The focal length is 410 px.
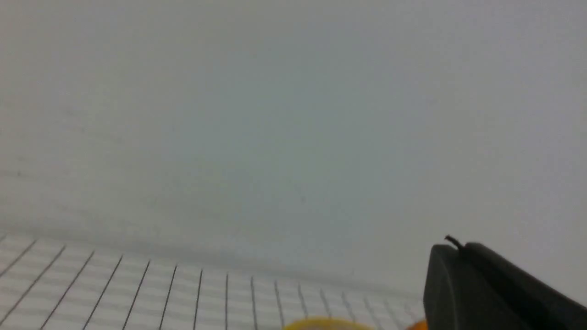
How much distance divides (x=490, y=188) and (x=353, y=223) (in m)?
0.257

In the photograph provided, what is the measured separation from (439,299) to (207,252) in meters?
0.644

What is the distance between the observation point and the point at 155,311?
557mm

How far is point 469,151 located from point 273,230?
369mm

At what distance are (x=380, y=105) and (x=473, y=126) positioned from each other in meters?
0.172

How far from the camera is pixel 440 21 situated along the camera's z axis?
65.2cm

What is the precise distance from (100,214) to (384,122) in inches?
18.95

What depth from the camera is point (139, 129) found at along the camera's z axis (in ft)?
2.069

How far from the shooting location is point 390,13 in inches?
25.05

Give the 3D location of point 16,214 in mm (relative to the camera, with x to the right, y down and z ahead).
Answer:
(-430, 69, 642)

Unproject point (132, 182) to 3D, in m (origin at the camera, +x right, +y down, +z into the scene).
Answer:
(-0.256, 0.019, 0.653)

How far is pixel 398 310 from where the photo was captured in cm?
74.4

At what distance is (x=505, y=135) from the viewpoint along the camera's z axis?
726 mm

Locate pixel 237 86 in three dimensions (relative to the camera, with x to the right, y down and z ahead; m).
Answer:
(-0.089, -0.128, 0.633)

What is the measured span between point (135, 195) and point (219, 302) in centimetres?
21.6

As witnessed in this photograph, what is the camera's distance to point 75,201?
0.649m

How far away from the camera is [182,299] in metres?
0.597

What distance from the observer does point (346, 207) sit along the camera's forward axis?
723 millimetres
